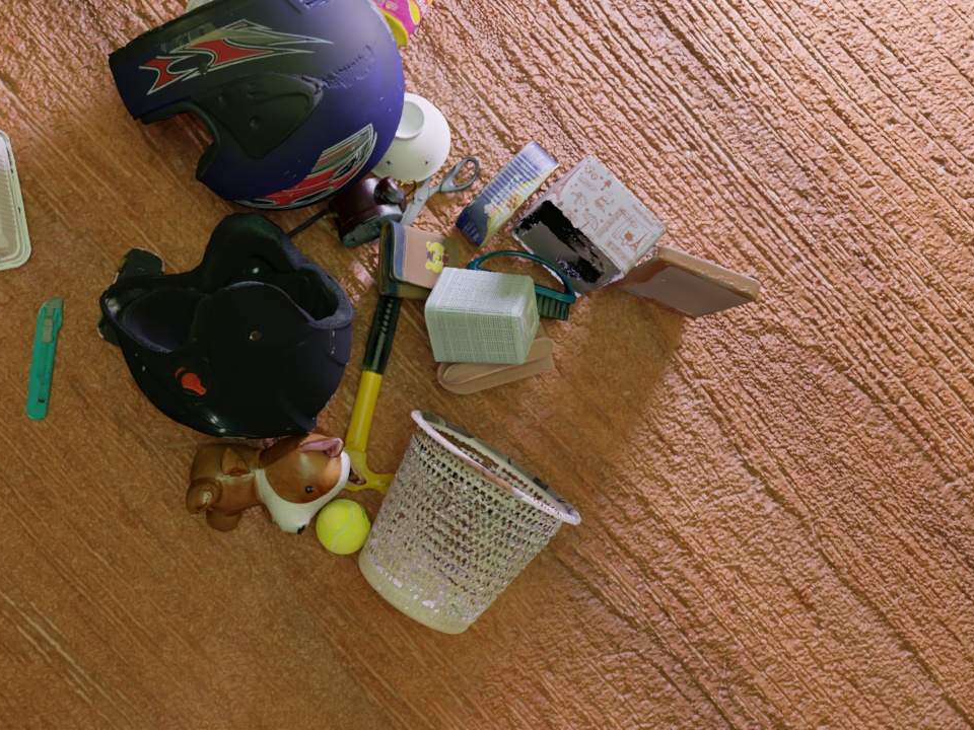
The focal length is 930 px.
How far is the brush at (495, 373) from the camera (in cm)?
114.9
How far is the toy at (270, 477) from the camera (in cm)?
107.2
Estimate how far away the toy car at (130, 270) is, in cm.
112.1
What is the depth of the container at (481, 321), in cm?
109.9
